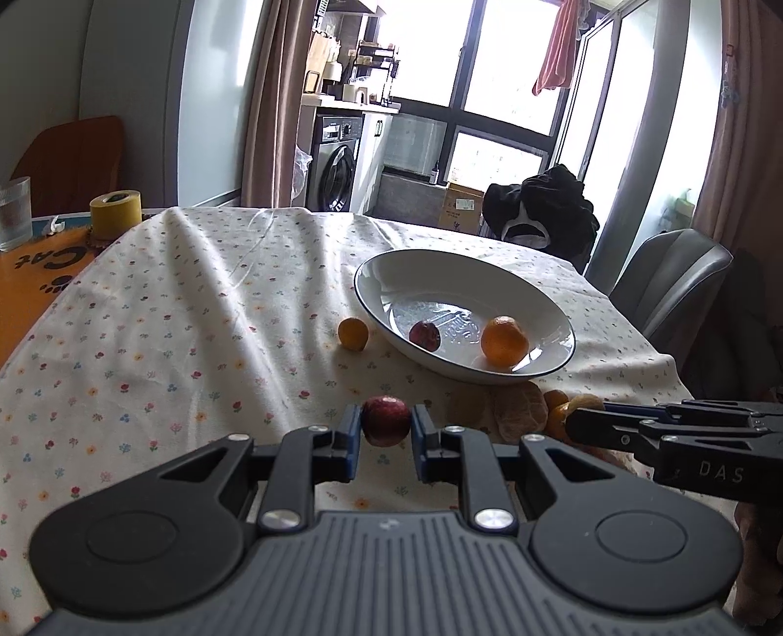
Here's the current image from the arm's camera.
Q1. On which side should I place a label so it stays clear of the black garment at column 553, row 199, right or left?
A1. Left

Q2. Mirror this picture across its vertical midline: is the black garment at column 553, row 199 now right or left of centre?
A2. Left

